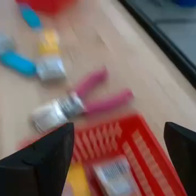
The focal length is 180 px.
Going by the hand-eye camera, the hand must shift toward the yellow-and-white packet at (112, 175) down.
